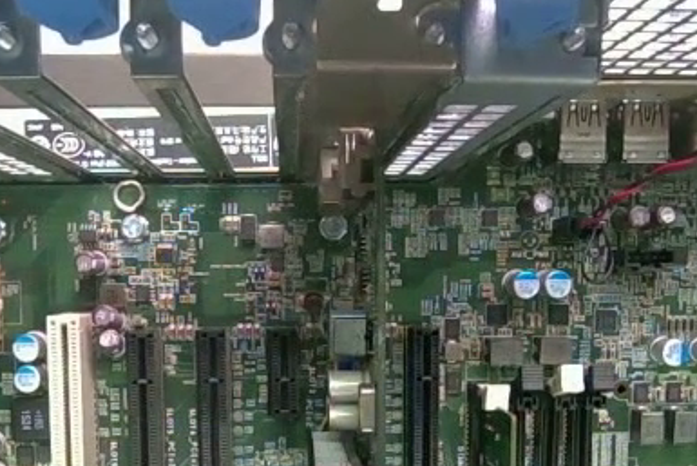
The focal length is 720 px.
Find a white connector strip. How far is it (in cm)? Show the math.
Location: (69, 330)
Edge pixels: (53, 464), (96, 463)
Apparent size = sqrt((96 - 53)^2 + (464 - 463)^2) = 43 px
True size ≈ 1.2 cm
Distance from the camera = focal length * true size / apparent size = 720 * 1.2 / 43 = 20.1 cm
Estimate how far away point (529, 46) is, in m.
0.100
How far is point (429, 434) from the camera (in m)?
0.214
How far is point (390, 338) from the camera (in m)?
0.212
